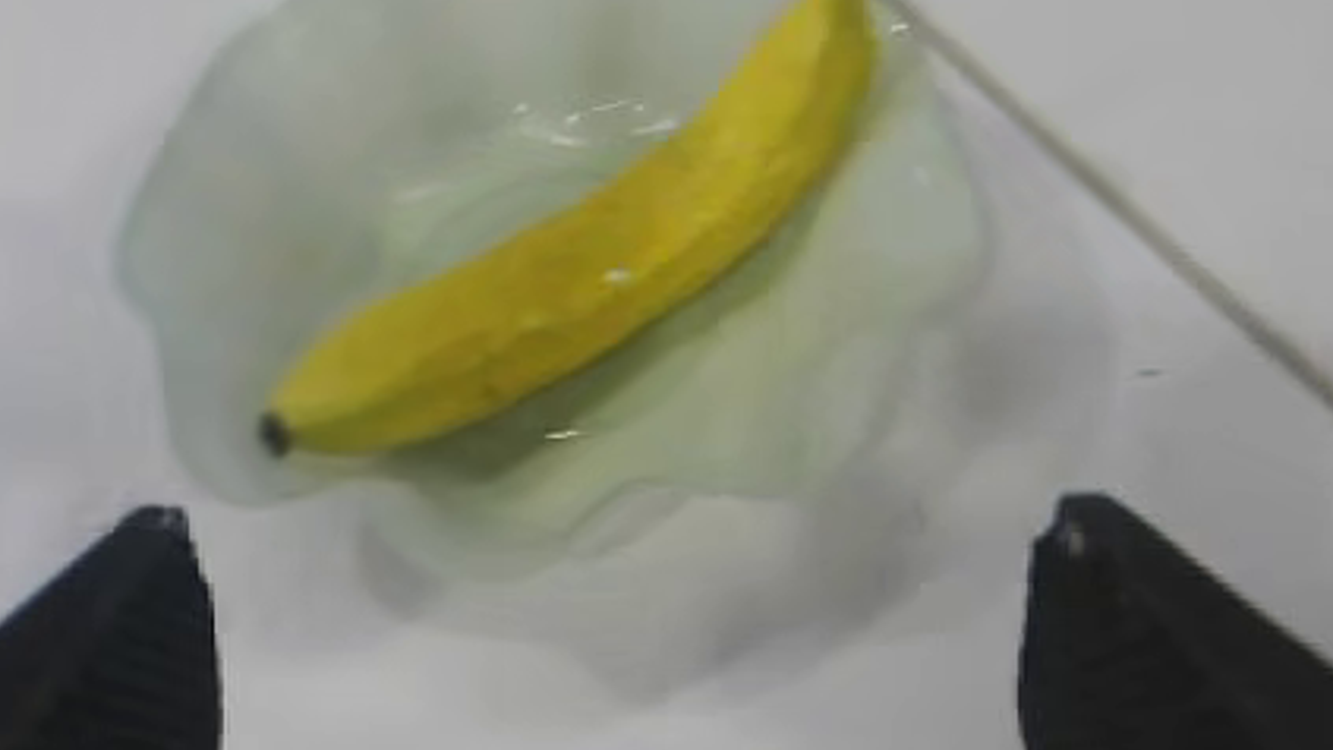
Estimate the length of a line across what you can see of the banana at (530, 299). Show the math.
Actual size ≈ 18.5 cm
Edges: (339, 456), (870, 21)
Size in the image = √((870 − 339)² + (456 − 21)²) = 686 px
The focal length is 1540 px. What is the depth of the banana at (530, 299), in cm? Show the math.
Distance = focal length × actual size ÷ size in the image = 1540 × 18.5 ÷ 686 = 41.5 cm
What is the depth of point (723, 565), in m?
0.40
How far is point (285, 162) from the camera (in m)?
0.46
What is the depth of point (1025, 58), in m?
0.50
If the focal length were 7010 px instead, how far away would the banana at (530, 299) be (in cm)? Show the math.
Distance = focal length × actual size ÷ size in the image = 7010 × 18.5 ÷ 686 = 189.0 cm
